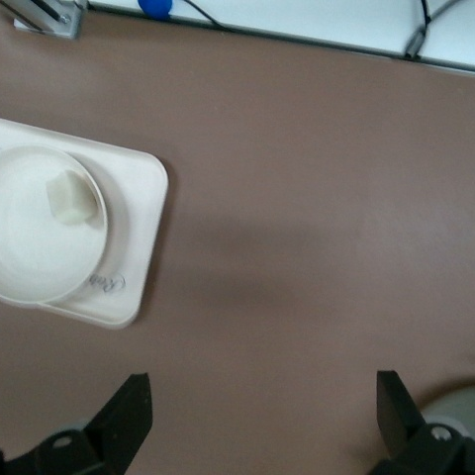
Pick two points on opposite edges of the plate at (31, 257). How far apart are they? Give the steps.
True span ~ 20.3 cm
Edge pixels: (39, 146), (39, 303)
Span in the image = 303 - 146 = 157 px
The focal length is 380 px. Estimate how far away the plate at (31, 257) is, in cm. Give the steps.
Depth = focal length * true span / span in the image = 380 * 20.3 / 157 = 49.1 cm
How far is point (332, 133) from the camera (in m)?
0.46
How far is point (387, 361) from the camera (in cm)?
45.9
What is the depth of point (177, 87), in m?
0.48
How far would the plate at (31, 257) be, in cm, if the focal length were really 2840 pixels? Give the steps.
Depth = focal length * true span / span in the image = 2840 * 20.3 / 157 = 367.2 cm
